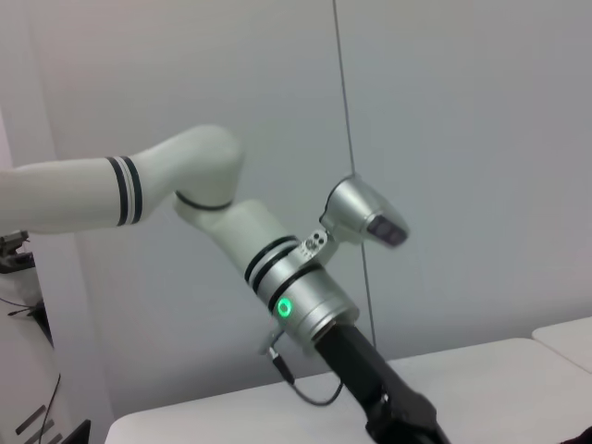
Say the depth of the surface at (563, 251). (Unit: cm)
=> 84.2cm
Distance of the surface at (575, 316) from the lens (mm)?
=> 865mm
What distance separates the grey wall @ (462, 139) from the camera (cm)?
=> 79.2cm
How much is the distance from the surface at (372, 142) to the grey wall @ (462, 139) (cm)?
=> 12.8cm
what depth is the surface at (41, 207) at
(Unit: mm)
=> 414mm
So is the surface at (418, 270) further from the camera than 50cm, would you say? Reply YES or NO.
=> YES
